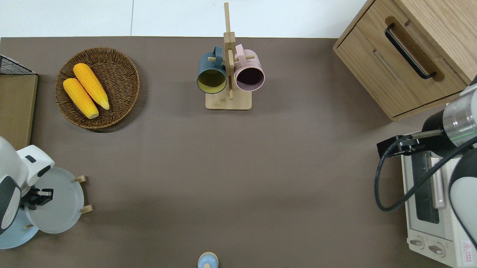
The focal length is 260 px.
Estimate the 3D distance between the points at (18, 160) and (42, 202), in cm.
22.5
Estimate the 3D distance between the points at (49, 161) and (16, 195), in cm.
13.4
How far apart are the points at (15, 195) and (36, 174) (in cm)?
10.5
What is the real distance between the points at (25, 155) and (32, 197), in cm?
11.8
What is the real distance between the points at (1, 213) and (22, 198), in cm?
17.1
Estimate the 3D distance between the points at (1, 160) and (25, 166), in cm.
10.6
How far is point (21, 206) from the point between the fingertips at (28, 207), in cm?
2.9
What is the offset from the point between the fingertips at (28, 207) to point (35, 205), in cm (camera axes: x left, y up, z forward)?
-3.0, 0.7, -1.3
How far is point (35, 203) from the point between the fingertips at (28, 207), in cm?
5.9
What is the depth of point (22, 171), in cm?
50.1
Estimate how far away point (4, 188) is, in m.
0.425
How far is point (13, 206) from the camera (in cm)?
44.4
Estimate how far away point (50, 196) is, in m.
0.631
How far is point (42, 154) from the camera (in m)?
0.569
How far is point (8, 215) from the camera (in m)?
0.432
